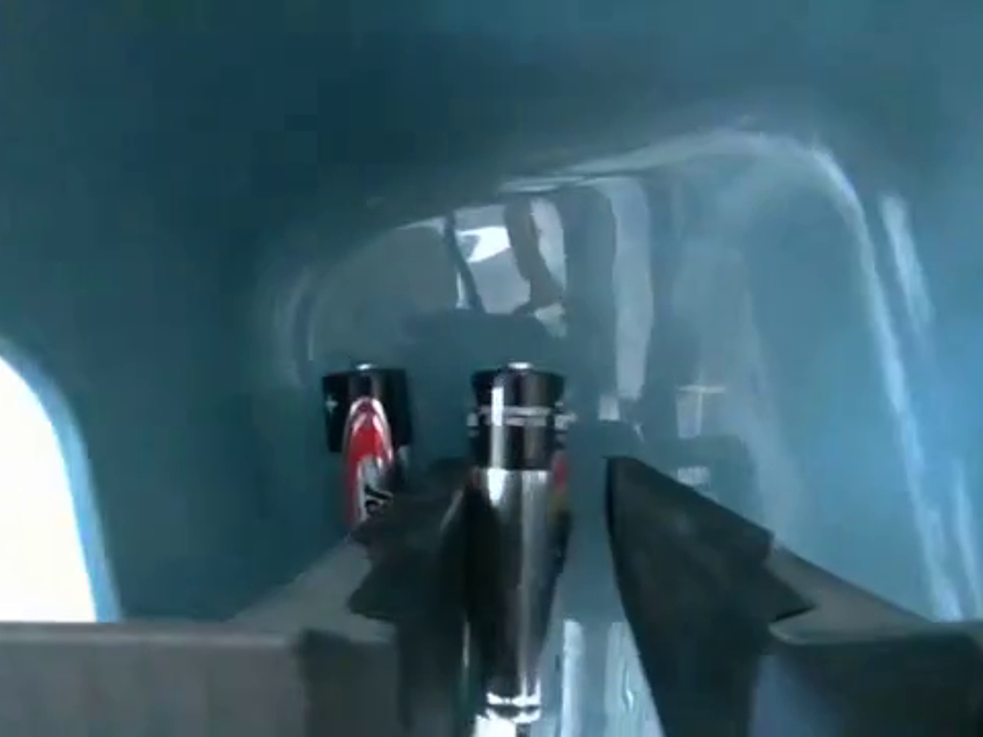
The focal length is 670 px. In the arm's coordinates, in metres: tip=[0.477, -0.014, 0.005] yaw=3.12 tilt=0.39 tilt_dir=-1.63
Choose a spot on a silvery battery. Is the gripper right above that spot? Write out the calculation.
Silvery battery: at (515, 510)
Where the gripper would land: (547, 489)
Offset right in the image: about -0.006 m
Offset up in the image: about 0.000 m
Image right, in the arm's axes = (cos(yaw), sin(yaw)) = (cos(3.12), sin(3.12)) = (-1.000, 0.022)
Image up, in the arm's axes = (-sin(yaw), cos(yaw)) = (-0.022, -1.000)
Move = offset right * image right + offset up * image up = -0.006 * (-1.000, 0.022) + 0.000 * (-0.022, -1.000) = (0.006, 0.000) m
New position = tip + move = (0.477, -0.014) + (0.006, 0.000) = (0.483, -0.014) m
Length of the move = sqrt(0.006^2 + 0.000^2) = 0.006 m
Lined up (within 0.02 m)? 0.006 < 0.02, so yes
